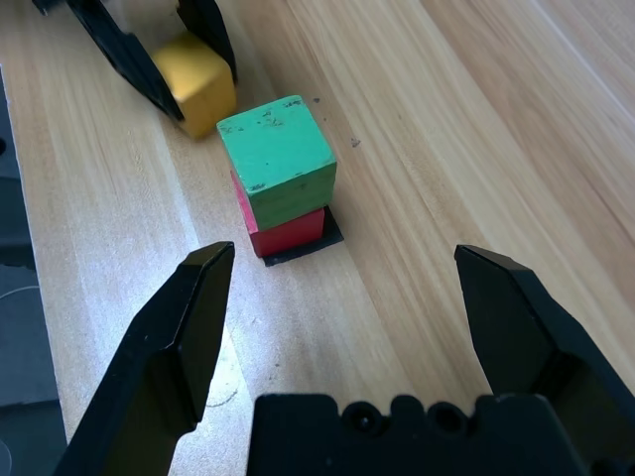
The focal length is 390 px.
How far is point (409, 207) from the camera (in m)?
0.243
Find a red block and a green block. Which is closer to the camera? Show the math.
Red block: at (286, 233), depth ≈ 20.5 cm
Green block: at (278, 157), depth ≈ 15.8 cm
Depths: 15.8 < 20.5
Closer: green block
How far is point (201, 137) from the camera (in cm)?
25.7
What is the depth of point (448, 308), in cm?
22.0
